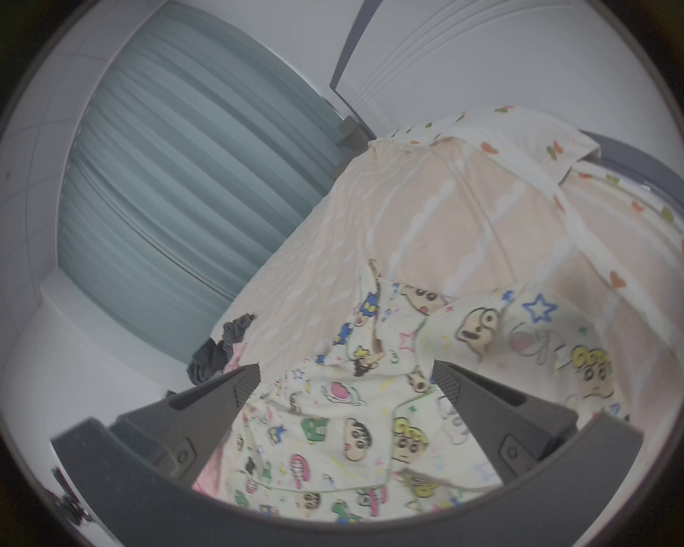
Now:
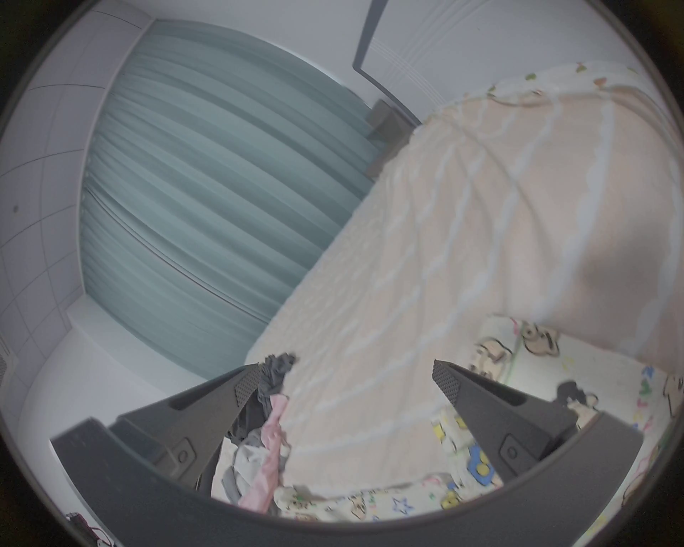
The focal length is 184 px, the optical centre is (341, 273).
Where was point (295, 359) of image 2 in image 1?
[254, 316]
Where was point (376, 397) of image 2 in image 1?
[297, 321]
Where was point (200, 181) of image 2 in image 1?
[185, 165]
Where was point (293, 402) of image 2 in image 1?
[249, 345]
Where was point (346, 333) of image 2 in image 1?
[289, 292]
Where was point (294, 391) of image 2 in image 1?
[251, 337]
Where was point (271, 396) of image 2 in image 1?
[234, 344]
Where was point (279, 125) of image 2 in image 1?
[262, 124]
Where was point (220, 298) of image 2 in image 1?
[192, 275]
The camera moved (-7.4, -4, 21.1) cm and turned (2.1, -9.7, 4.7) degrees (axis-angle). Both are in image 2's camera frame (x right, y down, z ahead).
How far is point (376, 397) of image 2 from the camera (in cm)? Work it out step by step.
Same point in image 1: (297, 321)
Lens distortion: too large to triangulate
Estimated depth ≈ 23.3 cm
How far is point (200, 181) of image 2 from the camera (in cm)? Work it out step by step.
Same point in image 1: (185, 165)
Lens distortion: too large to triangulate
Estimated depth ≈ 95.3 cm
